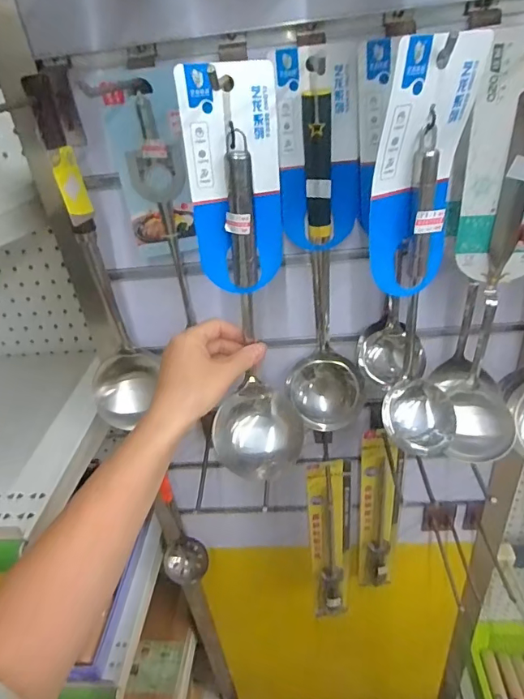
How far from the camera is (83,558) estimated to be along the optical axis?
0.333m

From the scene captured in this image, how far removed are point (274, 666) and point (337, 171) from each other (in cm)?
121.0

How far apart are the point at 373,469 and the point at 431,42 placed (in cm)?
49.1

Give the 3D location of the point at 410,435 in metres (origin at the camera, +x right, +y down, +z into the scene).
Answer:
(0.131, 0.075, 0.397)

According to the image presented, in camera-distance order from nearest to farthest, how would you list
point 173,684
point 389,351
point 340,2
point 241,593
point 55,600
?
point 55,600 → point 340,2 → point 389,351 → point 173,684 → point 241,593

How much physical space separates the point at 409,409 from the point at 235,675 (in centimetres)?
111.7

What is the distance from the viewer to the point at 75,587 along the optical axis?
330 mm

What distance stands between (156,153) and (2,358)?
0.523 metres

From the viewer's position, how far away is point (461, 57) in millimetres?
279

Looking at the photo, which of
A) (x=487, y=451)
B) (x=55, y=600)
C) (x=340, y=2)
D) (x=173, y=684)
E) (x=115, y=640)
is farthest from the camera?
(x=173, y=684)

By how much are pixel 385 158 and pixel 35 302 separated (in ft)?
1.928

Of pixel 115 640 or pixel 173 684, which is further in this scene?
pixel 173 684

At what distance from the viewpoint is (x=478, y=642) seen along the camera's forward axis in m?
1.125

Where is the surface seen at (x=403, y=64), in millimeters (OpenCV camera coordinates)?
(83, -166, 264)

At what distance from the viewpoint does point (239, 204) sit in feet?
1.186

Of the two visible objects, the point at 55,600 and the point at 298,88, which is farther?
the point at 298,88

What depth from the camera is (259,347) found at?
0.436 meters

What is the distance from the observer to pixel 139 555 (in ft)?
2.491

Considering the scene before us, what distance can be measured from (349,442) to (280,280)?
258mm

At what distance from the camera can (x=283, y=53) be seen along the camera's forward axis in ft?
1.234

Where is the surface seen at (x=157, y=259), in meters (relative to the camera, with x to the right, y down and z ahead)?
(-0.112, -0.097, 0.487)

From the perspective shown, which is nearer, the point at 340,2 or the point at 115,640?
the point at 340,2

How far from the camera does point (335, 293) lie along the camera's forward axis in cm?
49.8
